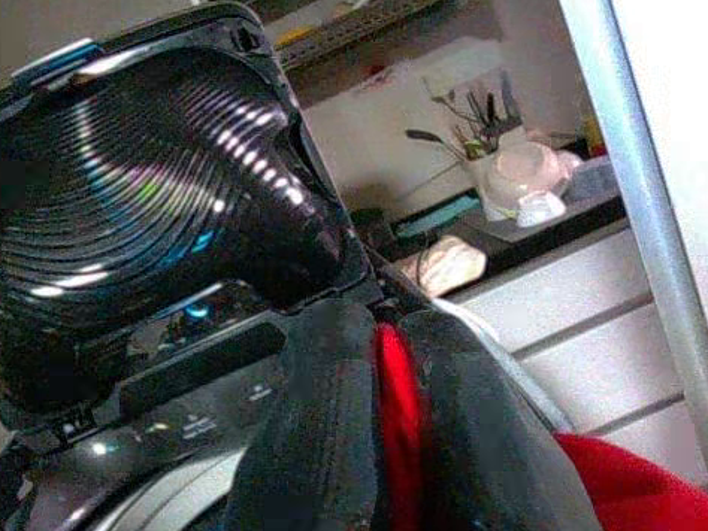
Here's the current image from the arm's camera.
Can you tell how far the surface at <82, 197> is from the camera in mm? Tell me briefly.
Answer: Close to 615 mm.
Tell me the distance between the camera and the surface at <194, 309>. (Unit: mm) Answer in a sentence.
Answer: Its depth is about 636 mm.
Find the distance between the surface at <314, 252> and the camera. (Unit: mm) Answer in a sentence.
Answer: The camera is 645 mm from the surface at <314, 252>.
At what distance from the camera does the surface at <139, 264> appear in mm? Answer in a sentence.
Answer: The surface at <139, 264> sits about 613 mm away.
